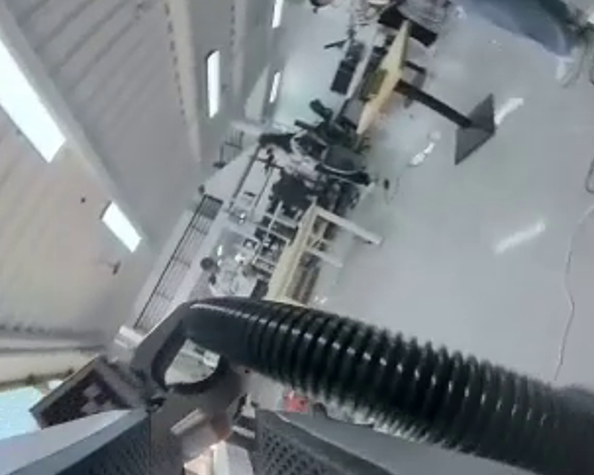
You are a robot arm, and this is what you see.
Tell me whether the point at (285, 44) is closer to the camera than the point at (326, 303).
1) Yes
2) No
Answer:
2
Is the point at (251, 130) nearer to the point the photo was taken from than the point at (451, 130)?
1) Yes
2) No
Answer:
2
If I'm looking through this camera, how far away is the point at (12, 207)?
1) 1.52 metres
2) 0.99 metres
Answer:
1
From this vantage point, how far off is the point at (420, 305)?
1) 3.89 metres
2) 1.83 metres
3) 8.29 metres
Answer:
2
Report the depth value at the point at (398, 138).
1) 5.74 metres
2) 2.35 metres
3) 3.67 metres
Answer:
3
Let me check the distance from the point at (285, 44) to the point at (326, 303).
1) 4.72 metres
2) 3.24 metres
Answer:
1
